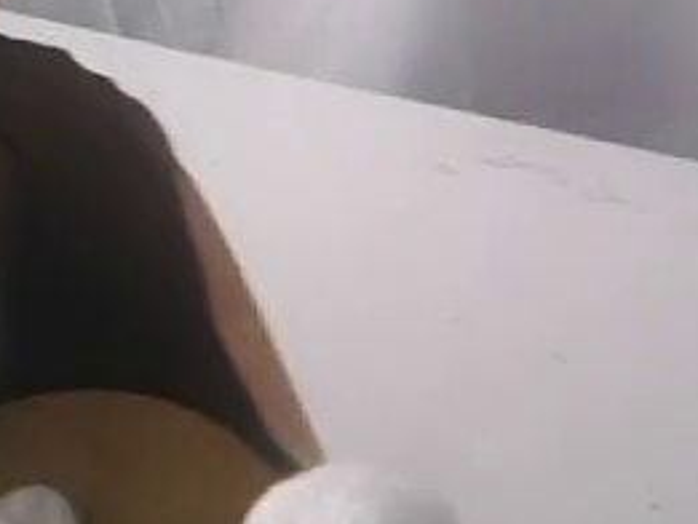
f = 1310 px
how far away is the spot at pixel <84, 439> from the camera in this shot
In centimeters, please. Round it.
27

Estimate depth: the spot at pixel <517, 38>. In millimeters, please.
715

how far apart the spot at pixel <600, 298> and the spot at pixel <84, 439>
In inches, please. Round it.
14

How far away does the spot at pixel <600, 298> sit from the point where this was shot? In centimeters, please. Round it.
57

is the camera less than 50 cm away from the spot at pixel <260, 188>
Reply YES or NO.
NO.

